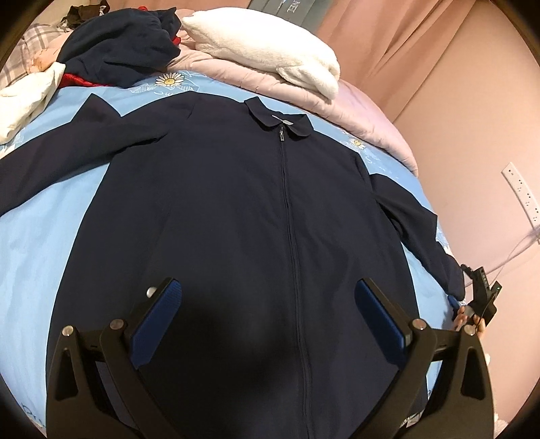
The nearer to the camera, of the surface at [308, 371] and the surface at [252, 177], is the surface at [308, 371].
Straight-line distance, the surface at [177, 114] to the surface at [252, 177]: 183 millimetres.
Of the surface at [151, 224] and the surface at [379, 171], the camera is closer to the surface at [151, 224].
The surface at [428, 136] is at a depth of 918 millimetres.
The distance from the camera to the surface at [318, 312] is 202 millimetres.
